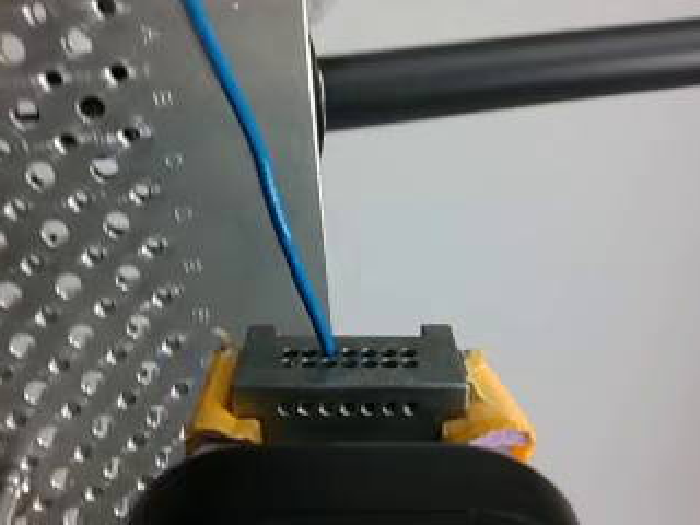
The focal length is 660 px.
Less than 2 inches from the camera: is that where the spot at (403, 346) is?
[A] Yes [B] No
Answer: B
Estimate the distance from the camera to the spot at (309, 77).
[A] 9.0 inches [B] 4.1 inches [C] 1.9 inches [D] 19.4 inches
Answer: A
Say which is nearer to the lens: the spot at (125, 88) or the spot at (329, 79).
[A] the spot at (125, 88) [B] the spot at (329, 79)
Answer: A
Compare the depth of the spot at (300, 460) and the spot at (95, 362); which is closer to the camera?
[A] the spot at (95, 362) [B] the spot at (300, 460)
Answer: B
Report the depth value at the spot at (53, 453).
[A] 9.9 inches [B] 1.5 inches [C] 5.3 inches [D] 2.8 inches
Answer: A
